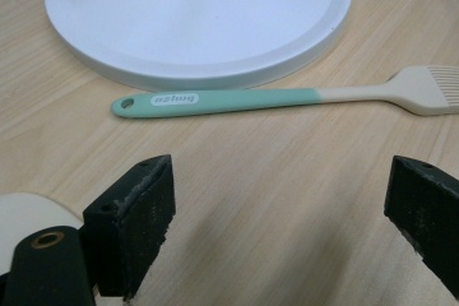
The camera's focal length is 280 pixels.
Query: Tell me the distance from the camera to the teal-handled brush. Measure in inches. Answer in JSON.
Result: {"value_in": 5.9}
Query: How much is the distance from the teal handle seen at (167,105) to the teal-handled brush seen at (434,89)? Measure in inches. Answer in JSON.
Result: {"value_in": 5.6}
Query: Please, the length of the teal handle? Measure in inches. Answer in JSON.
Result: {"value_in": 4.3}
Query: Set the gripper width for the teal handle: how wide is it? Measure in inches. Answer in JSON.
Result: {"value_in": 0.5}
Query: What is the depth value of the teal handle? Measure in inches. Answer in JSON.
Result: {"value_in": 5.6}
